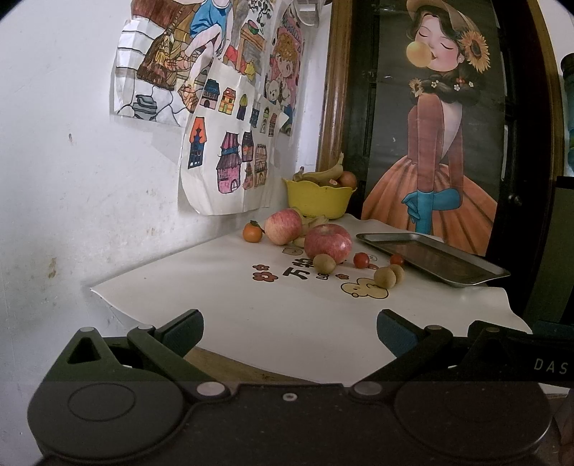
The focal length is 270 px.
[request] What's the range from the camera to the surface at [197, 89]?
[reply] 32.7 cm
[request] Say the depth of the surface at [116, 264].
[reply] 26.6 cm
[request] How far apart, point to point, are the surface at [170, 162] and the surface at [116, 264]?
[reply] 15.2 cm
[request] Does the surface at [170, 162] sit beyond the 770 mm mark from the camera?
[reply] nope
